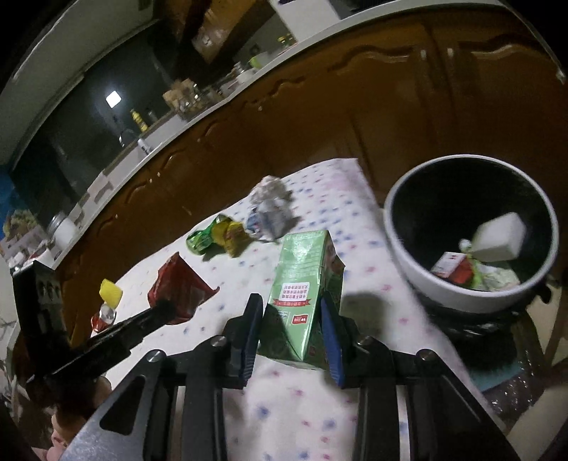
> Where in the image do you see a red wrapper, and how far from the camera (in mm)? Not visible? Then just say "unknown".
[179, 293], 170 millimeters
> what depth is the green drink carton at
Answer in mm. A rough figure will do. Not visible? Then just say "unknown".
118 millimeters.
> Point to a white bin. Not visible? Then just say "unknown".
[401, 245]
